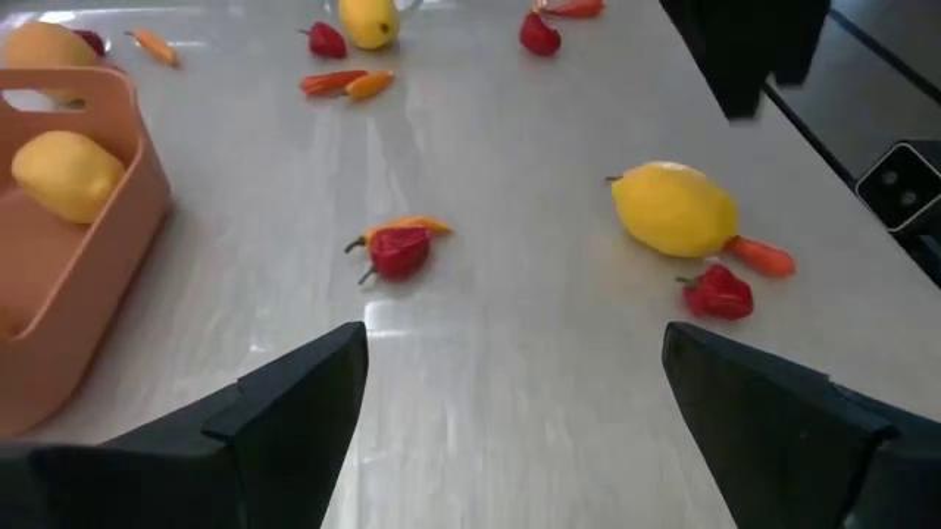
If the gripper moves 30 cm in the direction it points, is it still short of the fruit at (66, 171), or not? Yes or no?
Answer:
No
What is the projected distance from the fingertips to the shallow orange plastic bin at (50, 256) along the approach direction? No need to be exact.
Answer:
Around 18 cm to go.
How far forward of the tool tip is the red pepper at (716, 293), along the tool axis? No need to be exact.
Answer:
13 cm more.
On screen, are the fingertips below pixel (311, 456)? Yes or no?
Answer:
No.
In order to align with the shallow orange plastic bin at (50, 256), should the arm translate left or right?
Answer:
Should be left.
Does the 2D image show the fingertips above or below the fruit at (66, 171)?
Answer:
The fingertips appear below the fruit at (66, 171) in the 2D image.
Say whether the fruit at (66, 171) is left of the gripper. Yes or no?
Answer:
Yes
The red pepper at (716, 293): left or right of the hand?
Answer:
Right for the red pepper at (716, 293).
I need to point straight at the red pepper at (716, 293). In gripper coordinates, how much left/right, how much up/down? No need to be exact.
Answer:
Shift 11 cm right and 4 cm down.
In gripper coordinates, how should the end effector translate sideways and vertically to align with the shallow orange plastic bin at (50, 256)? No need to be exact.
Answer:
You'd move 27 cm left and 4 cm down.
